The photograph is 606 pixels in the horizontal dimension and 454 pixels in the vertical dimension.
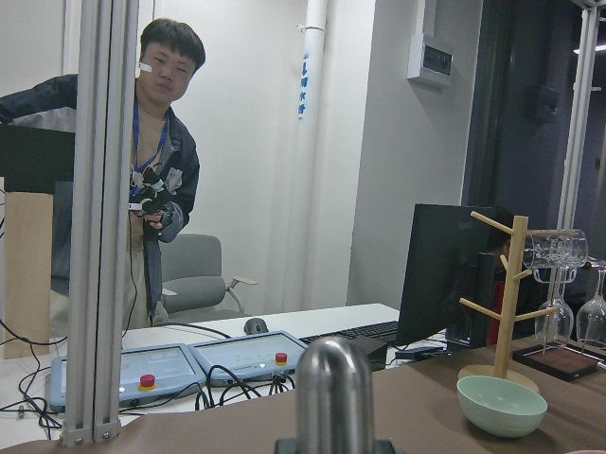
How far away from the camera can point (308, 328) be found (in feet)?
4.634

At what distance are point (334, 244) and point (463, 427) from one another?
1.892 m

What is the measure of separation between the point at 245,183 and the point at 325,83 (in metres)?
0.789

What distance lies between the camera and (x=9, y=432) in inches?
29.77

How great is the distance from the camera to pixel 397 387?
826mm

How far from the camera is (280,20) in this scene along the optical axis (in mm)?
2772

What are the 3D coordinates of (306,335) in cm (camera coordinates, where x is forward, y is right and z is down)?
(134.4, 0.8, 32.3)

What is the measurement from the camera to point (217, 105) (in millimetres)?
2642

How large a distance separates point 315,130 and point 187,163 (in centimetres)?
122.6

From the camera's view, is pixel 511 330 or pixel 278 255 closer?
pixel 511 330

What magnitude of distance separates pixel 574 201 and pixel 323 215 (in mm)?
1582

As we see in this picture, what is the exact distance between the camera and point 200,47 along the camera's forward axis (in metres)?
1.358

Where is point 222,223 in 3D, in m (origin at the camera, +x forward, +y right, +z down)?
(2.776, -0.508, -0.037)

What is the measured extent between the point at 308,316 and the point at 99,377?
1030 millimetres

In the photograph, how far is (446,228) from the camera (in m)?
1.048

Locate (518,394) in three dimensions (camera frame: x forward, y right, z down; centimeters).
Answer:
(73.6, 36.0, 27.7)

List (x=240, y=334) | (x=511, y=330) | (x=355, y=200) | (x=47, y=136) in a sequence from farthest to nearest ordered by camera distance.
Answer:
1. (x=355, y=200)
2. (x=240, y=334)
3. (x=47, y=136)
4. (x=511, y=330)

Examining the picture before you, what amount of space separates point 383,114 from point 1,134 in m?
1.921

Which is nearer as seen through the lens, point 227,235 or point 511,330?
point 511,330

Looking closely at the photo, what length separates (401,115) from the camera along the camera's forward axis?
8.364 ft

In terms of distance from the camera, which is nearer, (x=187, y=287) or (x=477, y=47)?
(x=187, y=287)

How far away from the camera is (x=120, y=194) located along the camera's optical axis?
1.841 ft

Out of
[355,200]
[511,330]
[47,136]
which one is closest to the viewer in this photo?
[511,330]
